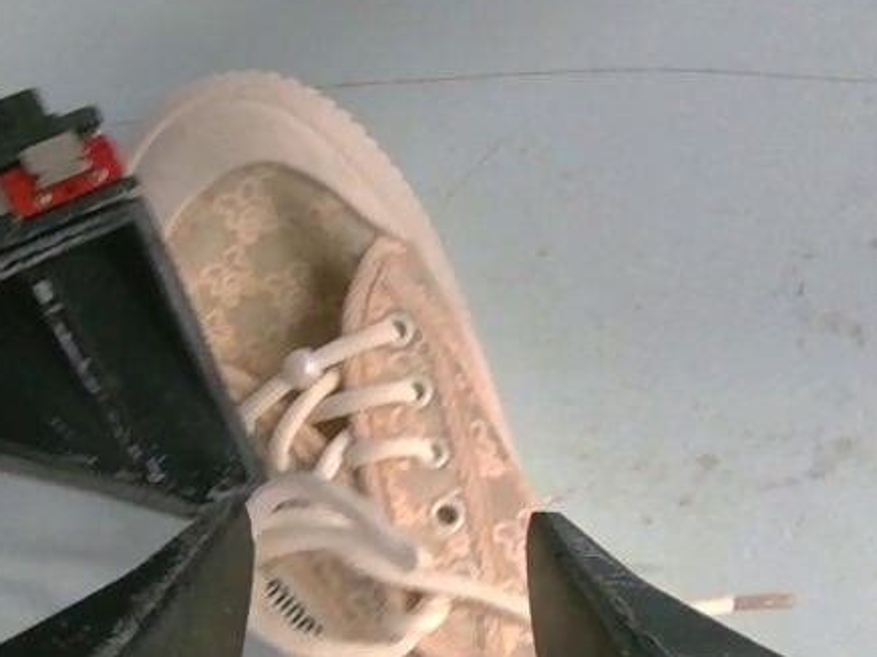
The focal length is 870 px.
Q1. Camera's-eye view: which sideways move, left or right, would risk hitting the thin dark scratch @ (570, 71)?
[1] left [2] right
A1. [2]

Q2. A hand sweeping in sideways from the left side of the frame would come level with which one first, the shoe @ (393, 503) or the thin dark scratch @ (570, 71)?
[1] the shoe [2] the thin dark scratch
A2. [1]

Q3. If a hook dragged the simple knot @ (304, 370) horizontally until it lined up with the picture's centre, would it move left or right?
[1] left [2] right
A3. [2]

